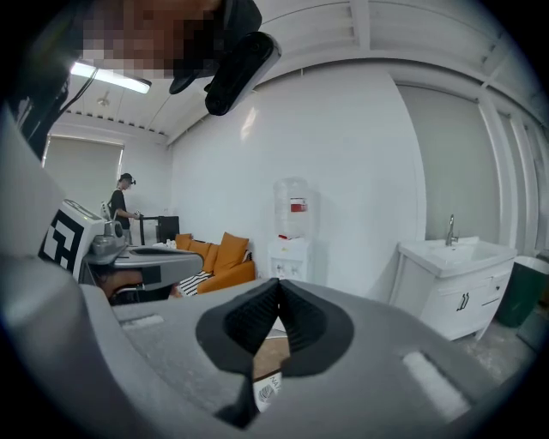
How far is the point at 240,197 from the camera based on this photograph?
4.798ft

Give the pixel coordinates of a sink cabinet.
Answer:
(459, 279)

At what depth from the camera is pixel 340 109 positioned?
0.938 metres

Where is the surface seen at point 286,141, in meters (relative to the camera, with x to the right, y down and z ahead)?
(0.090, -0.769, 1.193)

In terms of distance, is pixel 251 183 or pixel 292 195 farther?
pixel 251 183

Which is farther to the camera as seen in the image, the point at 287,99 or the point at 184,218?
the point at 184,218

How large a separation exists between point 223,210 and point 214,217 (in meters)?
0.217

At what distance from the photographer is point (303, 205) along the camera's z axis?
929 mm

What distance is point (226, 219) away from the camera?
158.1cm

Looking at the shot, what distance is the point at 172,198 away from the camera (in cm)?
230.6

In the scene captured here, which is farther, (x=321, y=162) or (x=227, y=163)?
(x=227, y=163)

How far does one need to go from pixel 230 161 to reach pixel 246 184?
0.432m

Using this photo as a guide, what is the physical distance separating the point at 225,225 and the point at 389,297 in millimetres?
1905

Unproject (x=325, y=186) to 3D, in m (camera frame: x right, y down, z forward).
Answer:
(0.412, -0.278, 1.060)

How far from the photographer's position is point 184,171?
206.7cm

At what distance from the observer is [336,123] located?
972mm

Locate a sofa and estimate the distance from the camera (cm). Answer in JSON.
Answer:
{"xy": [219, 256], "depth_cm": 143.5}

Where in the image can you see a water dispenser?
(292, 225)

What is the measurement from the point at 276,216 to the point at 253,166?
71.6 cm

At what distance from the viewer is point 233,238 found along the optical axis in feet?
4.740
